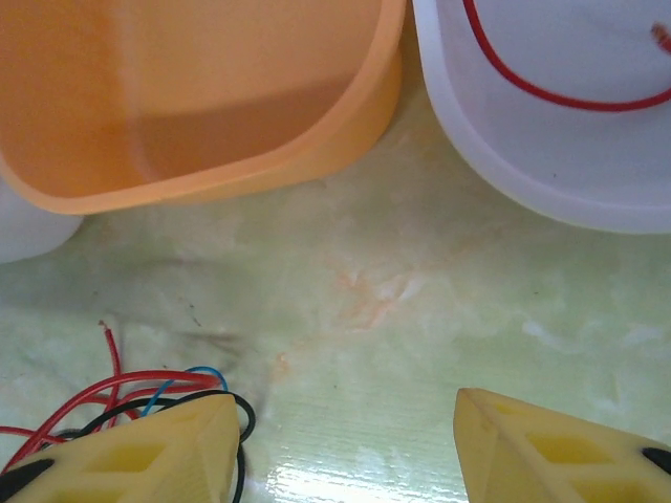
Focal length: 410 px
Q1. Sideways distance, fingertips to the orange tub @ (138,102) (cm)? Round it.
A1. 10 cm left

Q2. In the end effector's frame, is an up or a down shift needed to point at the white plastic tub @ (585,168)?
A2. up

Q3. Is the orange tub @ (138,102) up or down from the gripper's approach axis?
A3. up

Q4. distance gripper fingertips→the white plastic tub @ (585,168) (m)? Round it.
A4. 0.12 m

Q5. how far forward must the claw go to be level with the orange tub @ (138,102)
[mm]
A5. 151 mm

